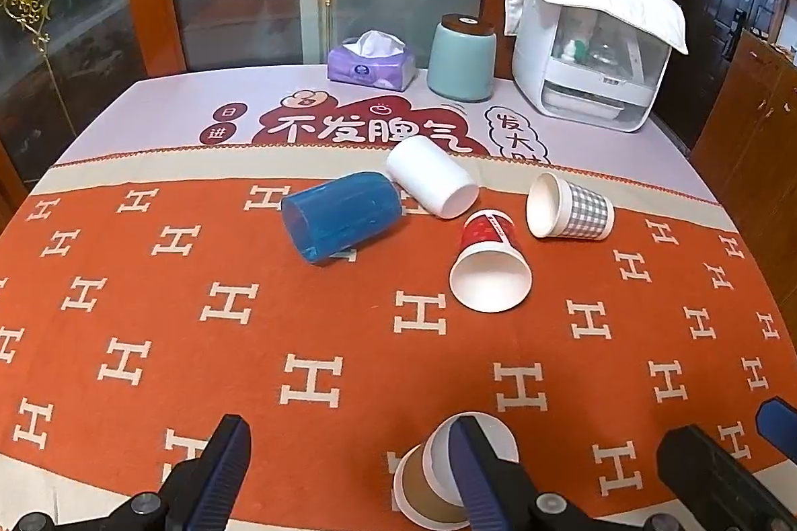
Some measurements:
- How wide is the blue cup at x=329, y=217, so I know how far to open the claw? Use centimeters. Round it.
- 7 centimeters
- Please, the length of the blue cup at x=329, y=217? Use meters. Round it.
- 0.11 meters
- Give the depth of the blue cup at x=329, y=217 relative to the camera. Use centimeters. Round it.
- 37 centimeters
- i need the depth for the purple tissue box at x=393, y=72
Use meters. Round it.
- 0.61 meters
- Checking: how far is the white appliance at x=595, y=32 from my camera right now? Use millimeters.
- 481 millimeters
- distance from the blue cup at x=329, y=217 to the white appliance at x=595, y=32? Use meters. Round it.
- 0.58 meters
